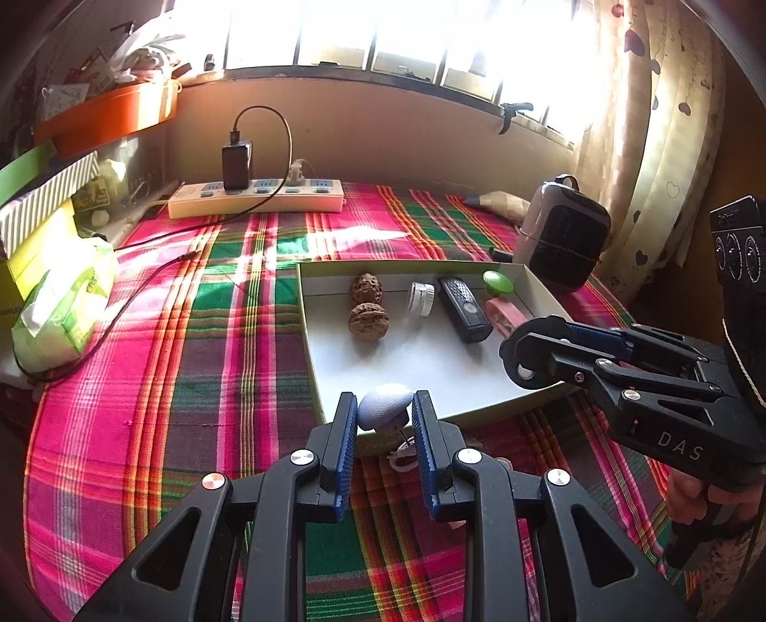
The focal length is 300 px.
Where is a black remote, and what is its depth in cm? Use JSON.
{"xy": [469, 320], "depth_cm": 22.8}
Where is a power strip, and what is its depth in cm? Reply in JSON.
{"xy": [315, 195], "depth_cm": 35.6}
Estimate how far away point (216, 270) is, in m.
0.250
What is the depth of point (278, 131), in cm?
43.7
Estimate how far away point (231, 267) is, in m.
0.258
